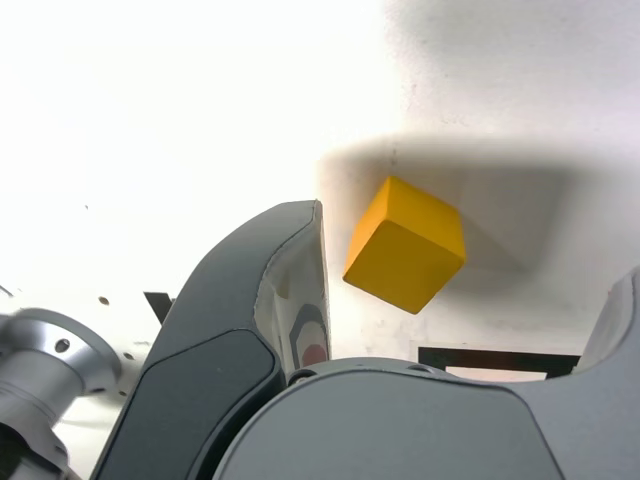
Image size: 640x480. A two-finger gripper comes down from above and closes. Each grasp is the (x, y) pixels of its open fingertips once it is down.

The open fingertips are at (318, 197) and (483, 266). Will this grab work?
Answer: Yes

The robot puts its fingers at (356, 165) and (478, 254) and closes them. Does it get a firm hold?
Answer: Yes

